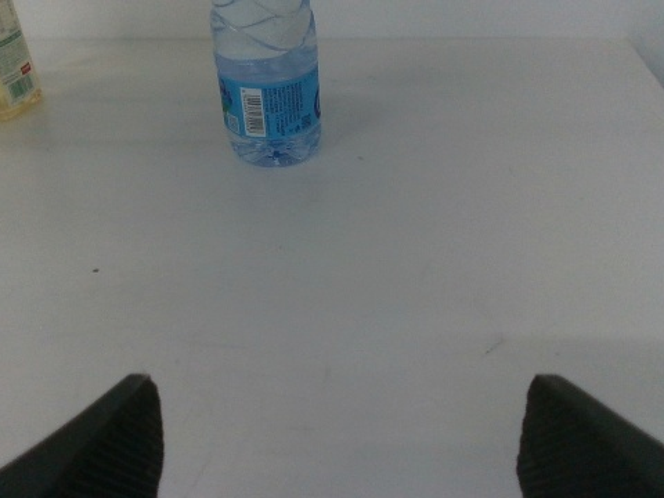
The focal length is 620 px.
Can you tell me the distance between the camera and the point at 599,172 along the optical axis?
0.399 metres

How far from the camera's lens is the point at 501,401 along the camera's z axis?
0.872 ft

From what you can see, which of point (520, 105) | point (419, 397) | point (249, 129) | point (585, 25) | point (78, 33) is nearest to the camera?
point (419, 397)

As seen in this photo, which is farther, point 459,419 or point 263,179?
point 263,179

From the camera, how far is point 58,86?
52.5cm

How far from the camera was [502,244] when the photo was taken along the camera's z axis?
1.140ft

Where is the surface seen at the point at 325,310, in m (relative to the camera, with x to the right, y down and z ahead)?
(-0.003, 0.031, 0.311)

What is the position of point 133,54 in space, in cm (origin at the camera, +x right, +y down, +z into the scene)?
(-18.4, -18.1, 57.7)

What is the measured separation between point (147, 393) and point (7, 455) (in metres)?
0.184

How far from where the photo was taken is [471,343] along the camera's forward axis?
0.292m

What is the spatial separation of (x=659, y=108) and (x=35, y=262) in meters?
0.432

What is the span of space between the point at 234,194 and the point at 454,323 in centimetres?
16.6

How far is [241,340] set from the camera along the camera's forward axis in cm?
29.6

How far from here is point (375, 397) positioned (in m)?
0.269

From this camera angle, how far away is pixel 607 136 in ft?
1.425

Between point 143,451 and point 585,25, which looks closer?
point 143,451

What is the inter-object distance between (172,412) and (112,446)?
181mm

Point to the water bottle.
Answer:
(269, 83)
